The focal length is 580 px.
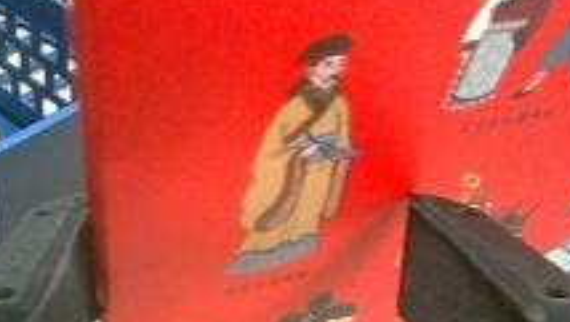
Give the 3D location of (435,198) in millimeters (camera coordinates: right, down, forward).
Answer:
(24, 6, 97)

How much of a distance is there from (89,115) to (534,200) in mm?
88

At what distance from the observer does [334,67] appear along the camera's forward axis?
0.238ft

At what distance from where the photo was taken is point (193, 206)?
88mm

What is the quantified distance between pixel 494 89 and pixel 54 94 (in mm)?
214

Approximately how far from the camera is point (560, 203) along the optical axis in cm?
12.4

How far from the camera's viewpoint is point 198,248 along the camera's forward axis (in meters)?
0.096

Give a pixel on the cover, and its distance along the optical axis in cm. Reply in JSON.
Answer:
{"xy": [267, 147], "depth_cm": 7.6}

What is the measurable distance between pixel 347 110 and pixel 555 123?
0.053m

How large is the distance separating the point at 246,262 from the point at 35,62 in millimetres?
199

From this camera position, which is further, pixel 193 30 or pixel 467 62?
pixel 467 62

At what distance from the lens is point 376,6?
69mm

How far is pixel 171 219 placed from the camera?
0.089 m

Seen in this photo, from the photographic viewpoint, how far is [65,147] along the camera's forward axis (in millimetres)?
186

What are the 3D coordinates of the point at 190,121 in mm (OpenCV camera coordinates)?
(-11, -5, 69)

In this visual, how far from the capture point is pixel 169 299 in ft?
0.295

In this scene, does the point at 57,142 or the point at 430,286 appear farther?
the point at 57,142

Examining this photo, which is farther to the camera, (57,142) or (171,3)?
(57,142)
